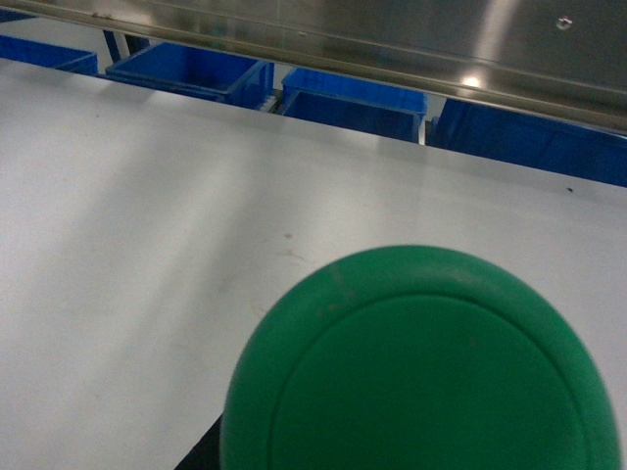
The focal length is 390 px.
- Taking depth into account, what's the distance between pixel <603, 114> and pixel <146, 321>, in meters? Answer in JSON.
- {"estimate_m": 0.404}
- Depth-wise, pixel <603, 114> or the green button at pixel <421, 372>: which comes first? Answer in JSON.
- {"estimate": "green button at pixel <421, 372>"}
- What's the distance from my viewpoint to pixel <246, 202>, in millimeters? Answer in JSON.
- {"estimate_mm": 355}
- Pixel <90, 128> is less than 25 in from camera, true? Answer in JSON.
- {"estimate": true}
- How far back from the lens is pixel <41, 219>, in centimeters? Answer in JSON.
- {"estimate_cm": 32.1}
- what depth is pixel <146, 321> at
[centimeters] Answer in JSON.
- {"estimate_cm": 27.3}
